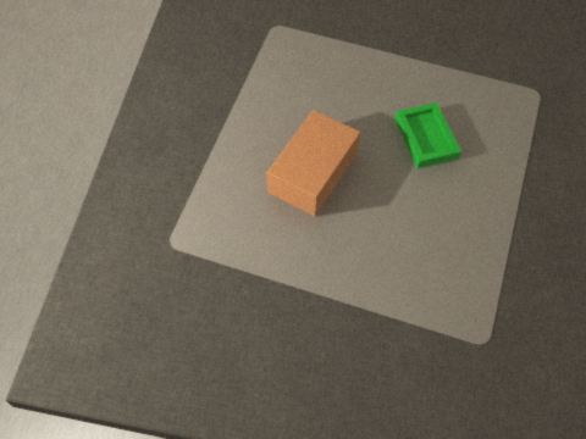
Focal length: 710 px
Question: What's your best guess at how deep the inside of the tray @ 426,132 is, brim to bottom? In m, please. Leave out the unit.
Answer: 0.008

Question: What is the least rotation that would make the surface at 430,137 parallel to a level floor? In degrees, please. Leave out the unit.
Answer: 0

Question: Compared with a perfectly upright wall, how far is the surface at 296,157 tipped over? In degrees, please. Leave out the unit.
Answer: 90

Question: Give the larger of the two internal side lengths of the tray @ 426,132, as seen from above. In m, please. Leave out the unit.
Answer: 0.063

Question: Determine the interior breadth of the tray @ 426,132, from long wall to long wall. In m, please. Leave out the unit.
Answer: 0.038

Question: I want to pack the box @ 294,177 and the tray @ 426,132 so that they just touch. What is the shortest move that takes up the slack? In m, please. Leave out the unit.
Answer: 0.062

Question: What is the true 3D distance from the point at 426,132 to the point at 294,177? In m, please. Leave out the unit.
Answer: 0.192

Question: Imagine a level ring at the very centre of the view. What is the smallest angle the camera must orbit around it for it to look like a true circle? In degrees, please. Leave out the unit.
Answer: 30

